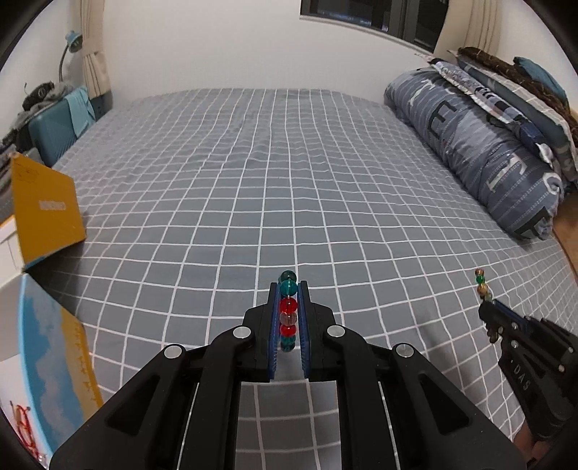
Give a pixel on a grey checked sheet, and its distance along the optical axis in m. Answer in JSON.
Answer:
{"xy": [271, 162], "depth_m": 0.488}

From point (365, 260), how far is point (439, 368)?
0.19m

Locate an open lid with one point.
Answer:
[47, 209]

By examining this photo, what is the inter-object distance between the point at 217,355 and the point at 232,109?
844mm

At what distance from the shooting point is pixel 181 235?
0.31m

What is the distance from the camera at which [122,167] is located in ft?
1.48

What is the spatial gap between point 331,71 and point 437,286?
98.5 centimetres

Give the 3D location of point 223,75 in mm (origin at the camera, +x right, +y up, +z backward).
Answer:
(-291, 733, -780)

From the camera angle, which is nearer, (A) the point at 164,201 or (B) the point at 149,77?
(A) the point at 164,201

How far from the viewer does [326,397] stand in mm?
174

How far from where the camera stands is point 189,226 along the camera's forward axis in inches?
12.74

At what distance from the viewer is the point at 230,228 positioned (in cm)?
33.0

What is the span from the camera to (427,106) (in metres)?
0.61

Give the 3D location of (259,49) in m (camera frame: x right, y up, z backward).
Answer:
(-0.120, 0.820, -0.707)

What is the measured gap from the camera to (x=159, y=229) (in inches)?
12.29

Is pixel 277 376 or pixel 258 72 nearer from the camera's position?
pixel 277 376

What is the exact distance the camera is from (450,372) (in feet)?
0.60

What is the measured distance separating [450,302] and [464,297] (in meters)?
0.04

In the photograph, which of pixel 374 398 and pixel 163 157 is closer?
pixel 374 398
